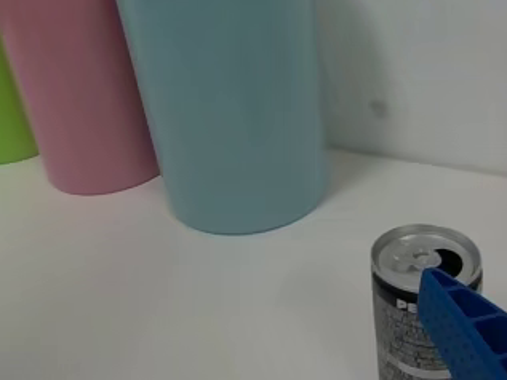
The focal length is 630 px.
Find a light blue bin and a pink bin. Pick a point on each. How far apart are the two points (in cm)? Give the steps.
Light blue bin: at (224, 56), depth ≈ 45.3 cm
Pink bin: at (61, 35), depth ≈ 55.2 cm
Gap in the image plane ≈ 13.9 cm
Depth gap = 55.2 - 45.3 = 9.9 cm
Total distance = √(gap in the image plane² + depth gap²) = √(13.9² + 9.9²) = 17.1 cm
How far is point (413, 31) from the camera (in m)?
0.526
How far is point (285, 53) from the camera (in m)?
0.470
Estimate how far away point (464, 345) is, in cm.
11.7
